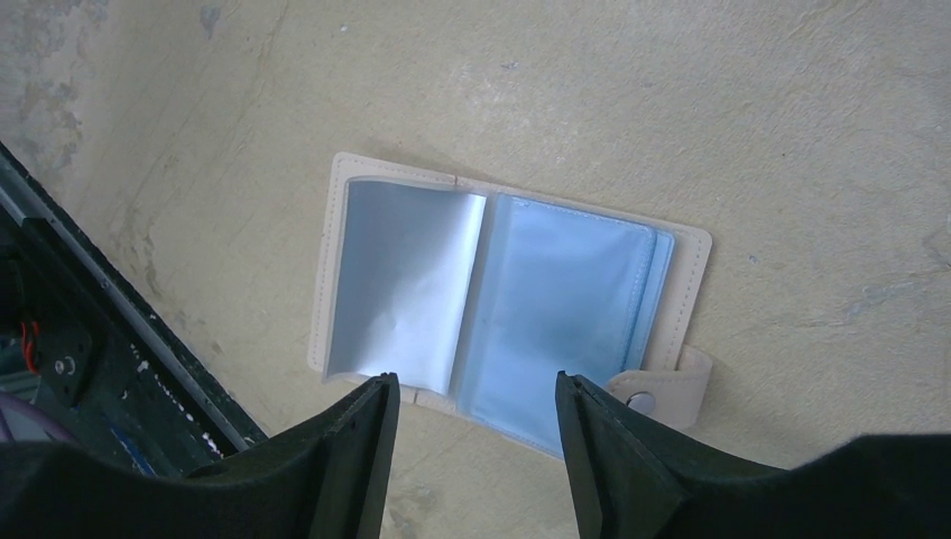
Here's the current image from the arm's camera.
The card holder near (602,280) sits 6.1cm from the gripper's fingertips.
